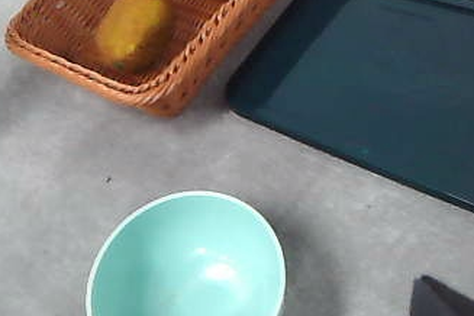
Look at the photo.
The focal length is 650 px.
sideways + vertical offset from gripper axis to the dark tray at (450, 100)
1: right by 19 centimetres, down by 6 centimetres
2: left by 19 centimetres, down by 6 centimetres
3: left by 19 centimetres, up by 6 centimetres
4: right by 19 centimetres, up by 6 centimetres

1

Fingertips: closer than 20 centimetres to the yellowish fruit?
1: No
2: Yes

1

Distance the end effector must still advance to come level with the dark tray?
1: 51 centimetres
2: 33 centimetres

2

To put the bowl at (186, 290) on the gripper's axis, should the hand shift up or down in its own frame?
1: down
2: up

1

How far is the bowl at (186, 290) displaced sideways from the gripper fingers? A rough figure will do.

right by 1 centimetre

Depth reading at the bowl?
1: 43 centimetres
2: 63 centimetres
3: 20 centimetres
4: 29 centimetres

1

